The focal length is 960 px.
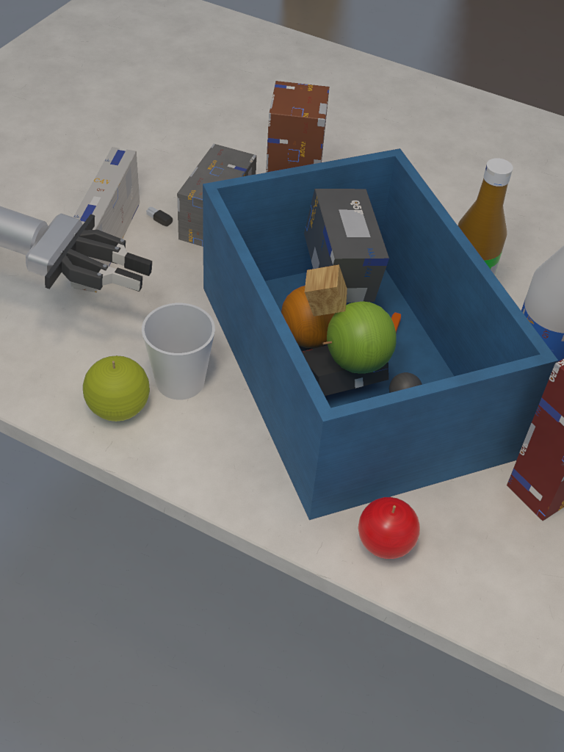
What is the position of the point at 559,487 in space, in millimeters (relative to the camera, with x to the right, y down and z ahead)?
(290, 116, 1006)

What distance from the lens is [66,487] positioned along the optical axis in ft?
5.864

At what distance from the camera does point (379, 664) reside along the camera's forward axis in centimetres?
159.0

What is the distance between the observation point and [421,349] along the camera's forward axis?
3.981 feet

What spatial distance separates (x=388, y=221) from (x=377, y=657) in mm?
750

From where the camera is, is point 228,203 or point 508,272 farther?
point 508,272

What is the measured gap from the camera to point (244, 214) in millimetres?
1183

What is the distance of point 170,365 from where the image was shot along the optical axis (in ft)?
3.546

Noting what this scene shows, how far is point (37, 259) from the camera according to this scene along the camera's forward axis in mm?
1072

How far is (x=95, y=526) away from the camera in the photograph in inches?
68.31

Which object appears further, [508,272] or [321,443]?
[508,272]

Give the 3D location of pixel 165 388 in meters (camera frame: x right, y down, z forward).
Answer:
(-0.136, 0.014, 1.125)

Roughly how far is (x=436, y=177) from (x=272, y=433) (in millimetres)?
568

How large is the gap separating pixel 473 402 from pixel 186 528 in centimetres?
88.1

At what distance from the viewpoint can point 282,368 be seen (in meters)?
1.001

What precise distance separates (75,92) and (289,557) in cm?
91.4
